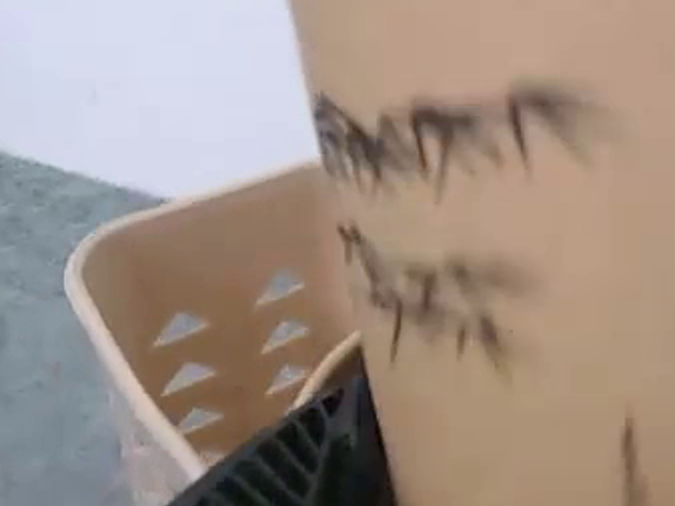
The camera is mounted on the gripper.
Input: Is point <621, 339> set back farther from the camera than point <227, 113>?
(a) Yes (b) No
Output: b
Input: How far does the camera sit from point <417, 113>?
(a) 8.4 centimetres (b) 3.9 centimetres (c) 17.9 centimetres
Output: a
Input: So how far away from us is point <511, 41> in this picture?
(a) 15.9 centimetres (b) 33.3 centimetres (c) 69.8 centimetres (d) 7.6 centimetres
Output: d
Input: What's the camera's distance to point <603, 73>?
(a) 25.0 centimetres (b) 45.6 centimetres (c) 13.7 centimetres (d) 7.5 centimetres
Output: d
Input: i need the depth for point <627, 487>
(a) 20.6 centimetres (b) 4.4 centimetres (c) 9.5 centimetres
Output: c
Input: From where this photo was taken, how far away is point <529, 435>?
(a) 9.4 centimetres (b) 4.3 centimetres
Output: a
